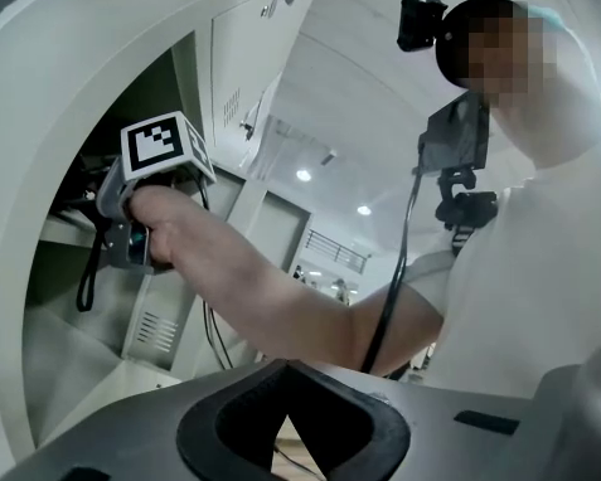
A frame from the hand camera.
**Question:** What's the as-the-crow-flies distance from the surface at (231, 243) to the surface at (173, 276)?
**Answer:** ~8.0 in

**Question:** Depth to the surface at (173, 276), please.
**Answer:** ~11.5 in

**Question:** The surface at (247, 185) is less than 11 in from camera, true? True or false?
**Answer:** False

**Question:** How far is the surface at (231, 243) from where the picture was taken?
**Answer:** ~7.1 in

**Question:** how far away is the surface at (143, 197) from the camera in this shot
**Answer:** ~5.8 in

